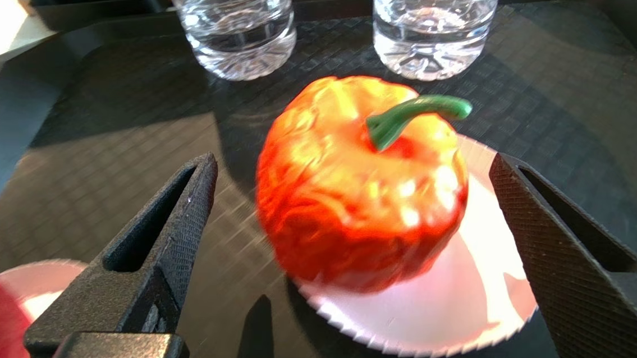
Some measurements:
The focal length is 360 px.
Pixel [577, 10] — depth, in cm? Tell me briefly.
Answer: The distance between the lens and pixel [577, 10] is 24.2 centimeters.
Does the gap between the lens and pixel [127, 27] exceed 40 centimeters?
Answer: no
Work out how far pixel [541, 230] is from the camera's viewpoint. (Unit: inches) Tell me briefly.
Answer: The z-distance from the camera to pixel [541, 230] is 3.7 inches.
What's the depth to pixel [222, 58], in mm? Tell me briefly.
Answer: In this image, the depth of pixel [222, 58] is roughly 216 millimeters.
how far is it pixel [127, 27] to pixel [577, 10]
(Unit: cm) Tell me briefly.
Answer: Straight-line distance, pixel [127, 27] to pixel [577, 10]: 31.3 centimeters.
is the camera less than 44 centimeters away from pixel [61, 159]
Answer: yes
